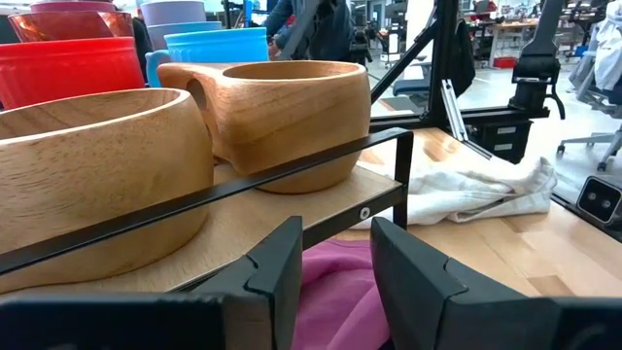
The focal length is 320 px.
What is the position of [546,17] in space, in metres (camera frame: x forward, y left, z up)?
(0.675, -0.506, 0.349)

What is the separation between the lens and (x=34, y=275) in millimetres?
106

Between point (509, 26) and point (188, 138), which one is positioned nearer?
point (188, 138)

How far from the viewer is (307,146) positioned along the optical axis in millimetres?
157

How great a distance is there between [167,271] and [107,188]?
0.039 meters

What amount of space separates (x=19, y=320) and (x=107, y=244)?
0.292ft

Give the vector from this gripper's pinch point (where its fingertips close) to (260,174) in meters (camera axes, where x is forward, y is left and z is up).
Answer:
(0.024, 0.032, 0.020)

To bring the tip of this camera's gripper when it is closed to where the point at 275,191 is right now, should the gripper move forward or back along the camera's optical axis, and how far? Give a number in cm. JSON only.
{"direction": "forward", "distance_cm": 5.7}

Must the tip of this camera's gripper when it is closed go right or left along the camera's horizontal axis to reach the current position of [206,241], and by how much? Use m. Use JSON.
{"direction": "left", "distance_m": 0.056}

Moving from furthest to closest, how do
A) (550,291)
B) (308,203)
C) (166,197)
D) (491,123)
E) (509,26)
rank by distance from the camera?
(509,26) → (491,123) → (550,291) → (308,203) → (166,197)

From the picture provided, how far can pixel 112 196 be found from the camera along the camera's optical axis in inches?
4.17

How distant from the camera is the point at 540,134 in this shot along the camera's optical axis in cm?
312.2

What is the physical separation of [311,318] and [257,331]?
23.3 centimetres

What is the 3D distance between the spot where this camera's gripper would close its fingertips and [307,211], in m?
0.047

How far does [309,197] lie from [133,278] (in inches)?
3.38

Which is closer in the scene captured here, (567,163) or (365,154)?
(365,154)

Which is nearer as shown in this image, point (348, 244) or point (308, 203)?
point (308, 203)

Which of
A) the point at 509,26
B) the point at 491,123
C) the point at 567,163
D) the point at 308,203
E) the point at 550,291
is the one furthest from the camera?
the point at 509,26

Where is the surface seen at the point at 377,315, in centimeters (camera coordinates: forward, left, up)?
(23.8, -4.9, -10.4)

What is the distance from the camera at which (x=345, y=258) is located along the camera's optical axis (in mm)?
314

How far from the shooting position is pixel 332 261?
0.309 m

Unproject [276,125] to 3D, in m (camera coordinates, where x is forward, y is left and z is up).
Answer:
(0.152, 0.018, 0.025)

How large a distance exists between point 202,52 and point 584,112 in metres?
4.054

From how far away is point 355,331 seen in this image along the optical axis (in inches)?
8.93

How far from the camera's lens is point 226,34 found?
0.289 m

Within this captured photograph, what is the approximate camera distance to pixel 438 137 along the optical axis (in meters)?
0.687

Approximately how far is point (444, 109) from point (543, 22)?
0.899 ft
